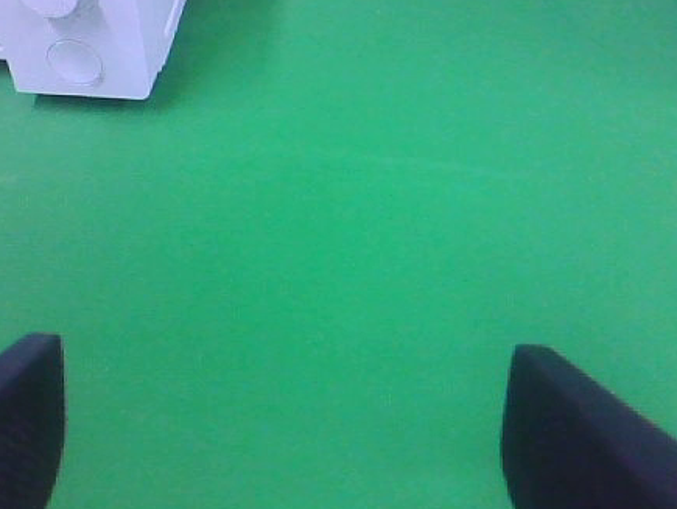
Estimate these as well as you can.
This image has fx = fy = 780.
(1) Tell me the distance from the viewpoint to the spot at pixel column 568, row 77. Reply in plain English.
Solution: The range from the camera to the spot at pixel column 568, row 77 is 57.3cm.
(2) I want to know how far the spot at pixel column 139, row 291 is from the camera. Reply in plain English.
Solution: Relative to the camera, the spot at pixel column 139, row 291 sits at a depth of 43.1cm.
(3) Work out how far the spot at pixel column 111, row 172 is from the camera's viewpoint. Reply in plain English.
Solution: In camera coordinates, the spot at pixel column 111, row 172 has a depth of 49.1cm.
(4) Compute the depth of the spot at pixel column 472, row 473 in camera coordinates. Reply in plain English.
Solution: From where the picture was taken, the spot at pixel column 472, row 473 is about 37.7cm away.
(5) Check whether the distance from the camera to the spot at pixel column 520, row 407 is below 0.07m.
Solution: no
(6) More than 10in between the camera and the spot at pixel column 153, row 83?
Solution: yes
